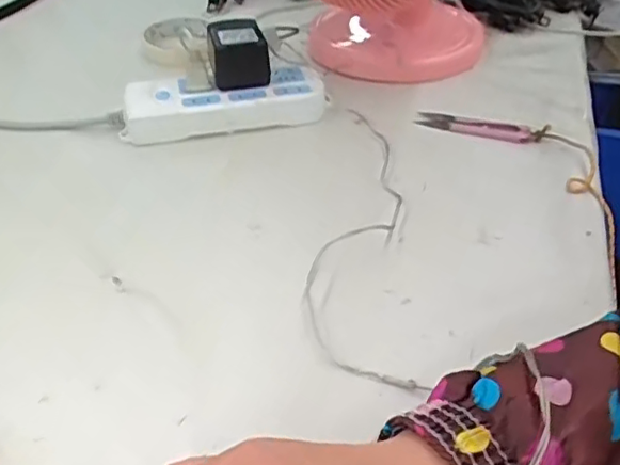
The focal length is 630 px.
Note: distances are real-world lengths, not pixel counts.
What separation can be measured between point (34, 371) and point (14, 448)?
0.050 meters

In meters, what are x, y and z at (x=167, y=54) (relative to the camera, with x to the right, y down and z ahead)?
(-0.152, -0.189, 0.672)

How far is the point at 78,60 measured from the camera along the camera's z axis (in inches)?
26.62

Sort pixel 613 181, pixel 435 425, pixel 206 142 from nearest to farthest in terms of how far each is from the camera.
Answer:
pixel 435 425, pixel 206 142, pixel 613 181

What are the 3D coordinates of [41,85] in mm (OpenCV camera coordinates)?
(-267, -146, 629)

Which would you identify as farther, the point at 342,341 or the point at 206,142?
the point at 206,142

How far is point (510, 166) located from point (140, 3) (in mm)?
537

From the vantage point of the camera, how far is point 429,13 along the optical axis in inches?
29.00

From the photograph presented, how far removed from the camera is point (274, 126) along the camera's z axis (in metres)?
0.579

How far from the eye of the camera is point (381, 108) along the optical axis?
599mm

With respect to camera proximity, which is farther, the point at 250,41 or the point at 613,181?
the point at 613,181

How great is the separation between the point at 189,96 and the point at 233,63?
0.050 m

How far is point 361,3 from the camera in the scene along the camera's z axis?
2.137 feet

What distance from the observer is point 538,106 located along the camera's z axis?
0.583 meters

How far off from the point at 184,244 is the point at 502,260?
0.739 ft

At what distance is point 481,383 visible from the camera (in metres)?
0.270

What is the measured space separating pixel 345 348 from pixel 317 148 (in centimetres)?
23.4

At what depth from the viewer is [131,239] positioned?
451 mm

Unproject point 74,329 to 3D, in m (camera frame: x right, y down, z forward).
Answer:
(-0.145, 0.060, 0.391)

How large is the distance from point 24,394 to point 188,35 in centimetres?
50.1

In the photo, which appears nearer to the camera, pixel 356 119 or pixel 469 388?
pixel 469 388

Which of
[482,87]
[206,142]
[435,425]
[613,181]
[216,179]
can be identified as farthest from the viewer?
[613,181]

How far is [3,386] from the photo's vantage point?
1.172 feet
